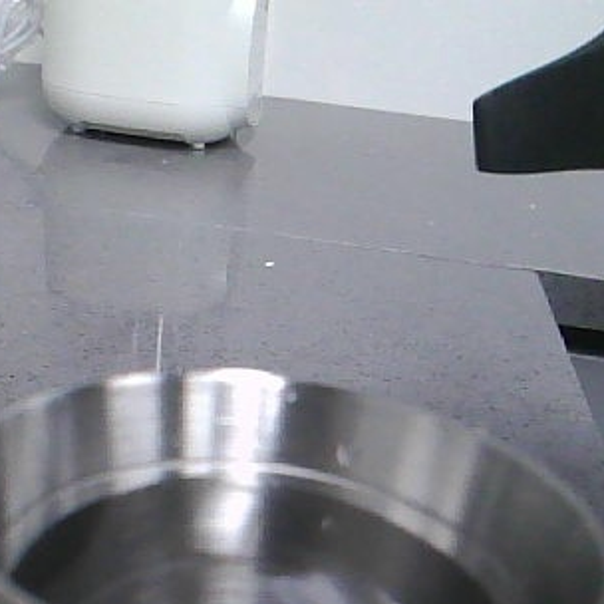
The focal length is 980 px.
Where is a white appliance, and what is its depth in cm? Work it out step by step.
Pixel: (144, 68)
Opposite edges: (42, 73), (261, 73)
Size in pixels = 261 - 42 = 219 px
True size ≈ 20.8 cm
Distance = focal length × true size / size in pixels = 980 × 20.8 / 219 = 93.1 cm
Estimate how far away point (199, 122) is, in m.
0.92
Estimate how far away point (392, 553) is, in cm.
10.3
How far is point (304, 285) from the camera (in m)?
0.65
